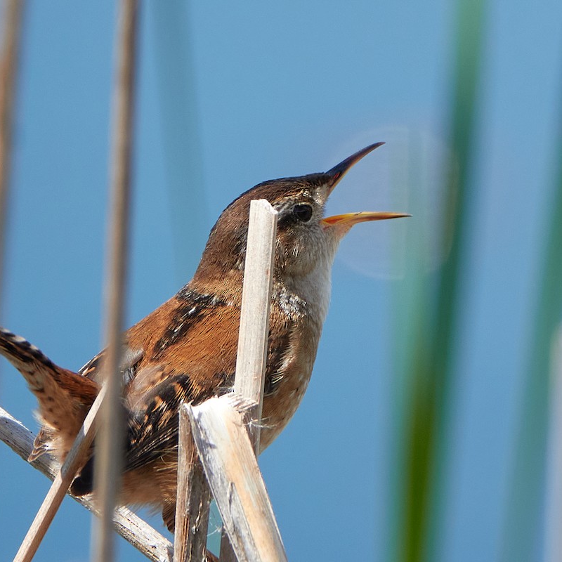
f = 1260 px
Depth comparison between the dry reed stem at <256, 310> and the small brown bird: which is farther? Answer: The small brown bird.
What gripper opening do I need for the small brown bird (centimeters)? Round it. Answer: 4 cm.
